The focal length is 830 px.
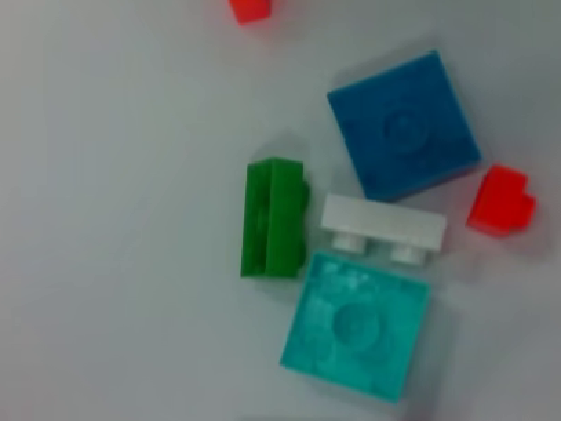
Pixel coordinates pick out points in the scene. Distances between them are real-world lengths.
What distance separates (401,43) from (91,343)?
0.390 feet

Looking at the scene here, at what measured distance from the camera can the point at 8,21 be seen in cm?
24.6

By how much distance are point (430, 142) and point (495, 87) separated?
27mm

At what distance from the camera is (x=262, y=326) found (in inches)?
8.87

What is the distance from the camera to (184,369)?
226 mm

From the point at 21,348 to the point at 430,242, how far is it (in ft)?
0.38

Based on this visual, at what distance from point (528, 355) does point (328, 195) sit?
6.7cm

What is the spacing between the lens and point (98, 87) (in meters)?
0.24

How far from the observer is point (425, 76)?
22.1cm

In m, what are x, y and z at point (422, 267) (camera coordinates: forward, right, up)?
(0.223, 0.038, -0.015)

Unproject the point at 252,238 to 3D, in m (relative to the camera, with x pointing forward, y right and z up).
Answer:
(0.220, -0.007, -0.007)

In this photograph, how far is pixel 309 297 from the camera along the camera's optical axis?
21.5cm

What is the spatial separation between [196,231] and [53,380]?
0.183ft

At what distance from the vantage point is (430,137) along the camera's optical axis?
21.8 centimetres

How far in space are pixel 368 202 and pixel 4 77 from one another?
0.11 metres

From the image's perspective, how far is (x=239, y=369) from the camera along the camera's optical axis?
0.736ft

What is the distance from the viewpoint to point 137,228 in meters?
0.23

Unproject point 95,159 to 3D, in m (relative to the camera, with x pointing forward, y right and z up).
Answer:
(0.237, -0.052, 0.014)
